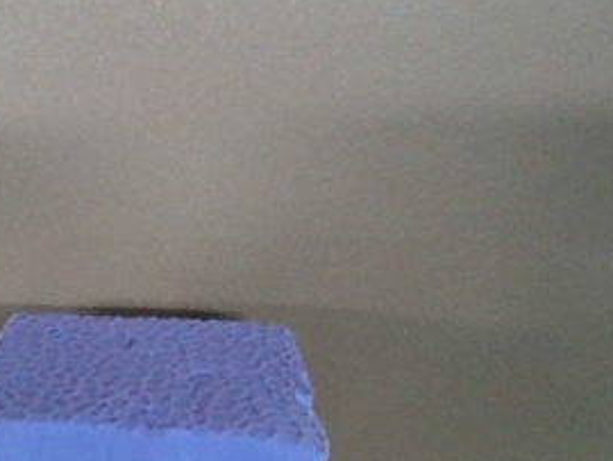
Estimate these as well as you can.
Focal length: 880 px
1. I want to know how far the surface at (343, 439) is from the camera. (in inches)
roughly 8.8 inches
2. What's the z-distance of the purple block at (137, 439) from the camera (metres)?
roughly 0.128 metres
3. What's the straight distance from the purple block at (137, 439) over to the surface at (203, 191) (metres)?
roughly 0.085 metres
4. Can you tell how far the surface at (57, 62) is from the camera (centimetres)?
roughly 18.9 centimetres
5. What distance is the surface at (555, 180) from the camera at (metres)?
roughly 0.219 metres
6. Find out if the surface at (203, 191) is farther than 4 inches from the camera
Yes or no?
yes
